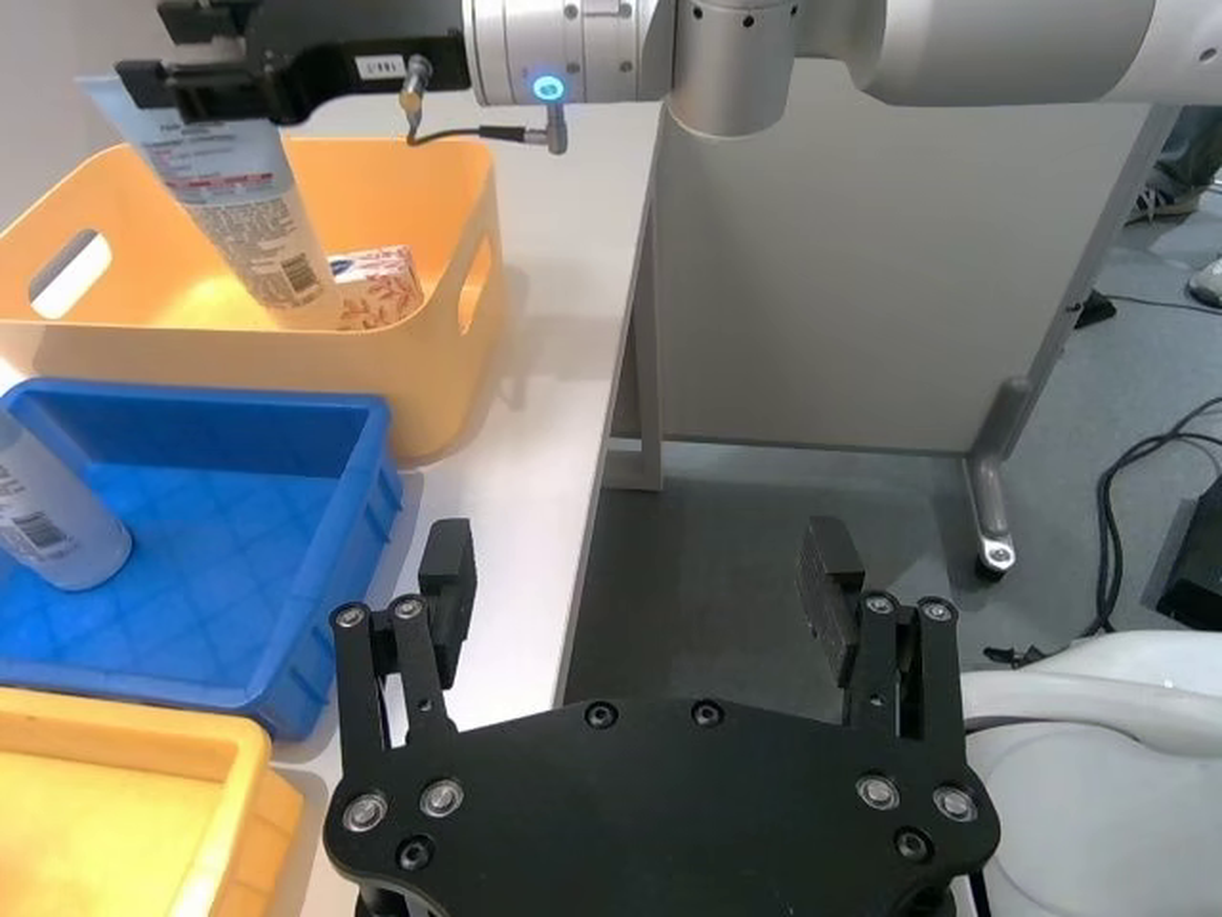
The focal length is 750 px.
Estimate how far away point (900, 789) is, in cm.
11.4
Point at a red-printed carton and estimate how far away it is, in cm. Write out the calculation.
Pixel: (377, 285)
Endpoints: (341, 293), (419, 282)
Size in the image = sqrt((419 - 341)**2 + (293 - 282)**2) = 79 px
True size ~ 4.9 cm
Distance = focal length * true size / size in the image = 750 * 4.9 / 79 = 46.5 cm
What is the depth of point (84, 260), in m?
0.516
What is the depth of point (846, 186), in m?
0.889
